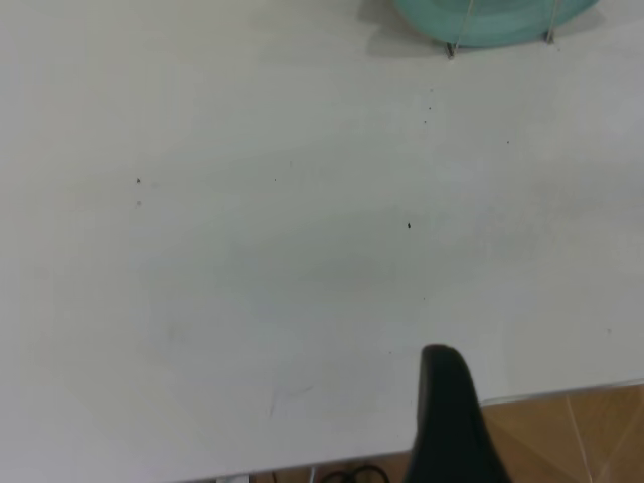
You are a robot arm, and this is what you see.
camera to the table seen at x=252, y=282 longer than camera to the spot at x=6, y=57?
nope
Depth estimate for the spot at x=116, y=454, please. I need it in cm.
41.2 centimeters
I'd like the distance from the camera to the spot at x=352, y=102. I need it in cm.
50.9 centimeters
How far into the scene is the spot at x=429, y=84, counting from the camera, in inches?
20.2 inches
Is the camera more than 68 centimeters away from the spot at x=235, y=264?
nope
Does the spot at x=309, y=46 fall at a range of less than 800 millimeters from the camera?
yep
